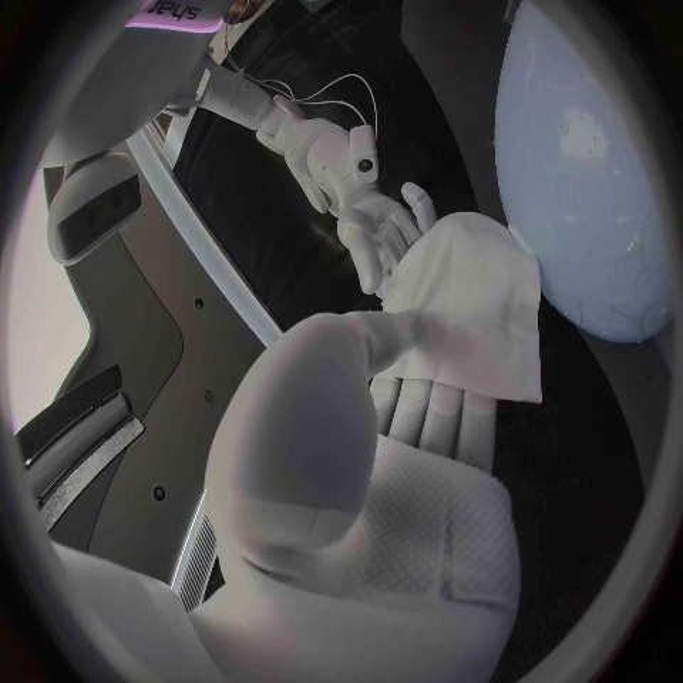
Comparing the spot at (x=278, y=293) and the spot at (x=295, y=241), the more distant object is the spot at (x=278, y=293).
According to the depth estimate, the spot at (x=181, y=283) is 1056 millimeters from the camera.
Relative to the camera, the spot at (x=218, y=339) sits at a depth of 1195 millimeters.
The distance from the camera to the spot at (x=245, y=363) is 1312 millimeters.
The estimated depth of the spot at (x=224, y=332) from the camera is 1240 millimeters.
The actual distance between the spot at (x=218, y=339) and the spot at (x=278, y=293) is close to 531 millimeters.
